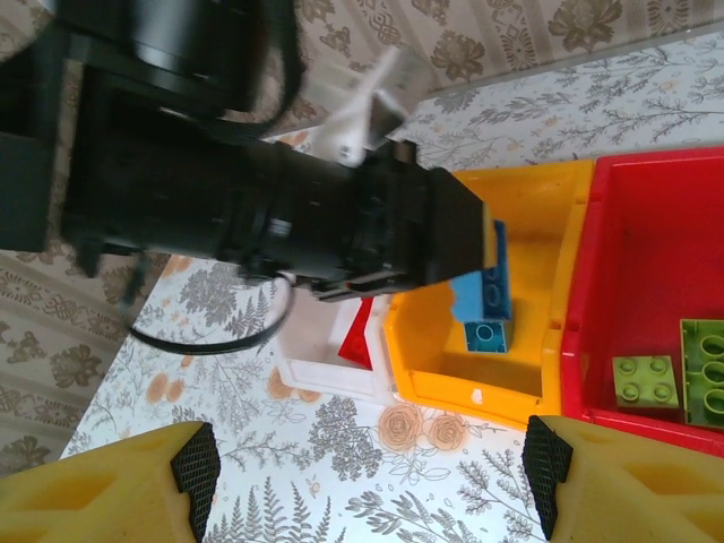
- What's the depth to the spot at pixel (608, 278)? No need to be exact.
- about 29 cm
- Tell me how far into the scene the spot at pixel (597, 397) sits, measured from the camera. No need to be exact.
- about 27 cm
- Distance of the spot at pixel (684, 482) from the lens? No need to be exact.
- about 7 cm
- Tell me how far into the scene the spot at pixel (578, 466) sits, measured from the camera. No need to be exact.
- about 7 cm
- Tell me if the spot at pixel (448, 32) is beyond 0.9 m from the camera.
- nope
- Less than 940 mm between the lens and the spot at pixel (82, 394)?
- yep
